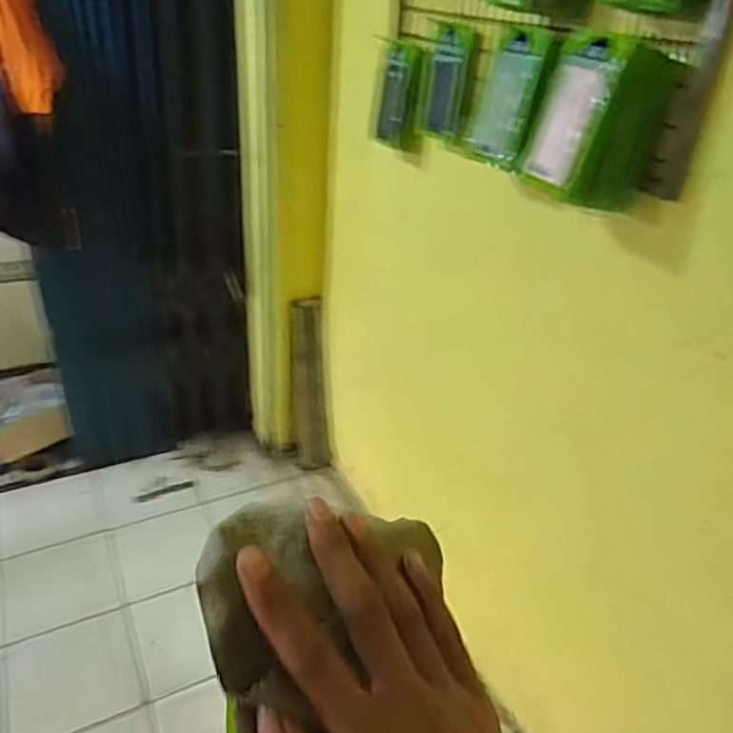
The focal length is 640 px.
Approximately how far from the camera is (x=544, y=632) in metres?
1.51

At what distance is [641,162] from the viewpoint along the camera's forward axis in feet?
3.07

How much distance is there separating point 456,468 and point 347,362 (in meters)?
0.56

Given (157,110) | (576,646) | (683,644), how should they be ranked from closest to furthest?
(683,644)
(576,646)
(157,110)

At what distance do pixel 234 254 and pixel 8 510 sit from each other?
1.11m

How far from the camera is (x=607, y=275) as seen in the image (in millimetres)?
1200

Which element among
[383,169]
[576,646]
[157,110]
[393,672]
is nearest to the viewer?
[393,672]

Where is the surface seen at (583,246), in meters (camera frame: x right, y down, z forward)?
(0.414, -0.230, 1.230)

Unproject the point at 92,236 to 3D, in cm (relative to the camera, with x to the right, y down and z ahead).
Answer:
(-79.5, -37.7, 187.1)

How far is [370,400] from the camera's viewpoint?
2030 millimetres

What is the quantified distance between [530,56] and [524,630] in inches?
49.79

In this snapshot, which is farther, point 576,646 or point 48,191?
point 48,191

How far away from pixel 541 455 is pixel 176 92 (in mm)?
1394

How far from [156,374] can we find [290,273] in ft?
1.93

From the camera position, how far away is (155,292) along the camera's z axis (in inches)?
82.07

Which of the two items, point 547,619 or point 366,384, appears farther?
point 366,384

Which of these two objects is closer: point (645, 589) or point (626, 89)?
point (626, 89)

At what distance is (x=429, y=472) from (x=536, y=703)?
0.63 m

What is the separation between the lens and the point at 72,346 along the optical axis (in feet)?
6.66

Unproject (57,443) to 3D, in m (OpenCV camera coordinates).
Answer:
(-1.098, 0.272, 2.290)

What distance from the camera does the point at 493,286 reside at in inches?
59.38

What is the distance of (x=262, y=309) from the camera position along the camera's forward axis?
7.183ft

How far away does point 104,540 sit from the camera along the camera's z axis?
2011mm
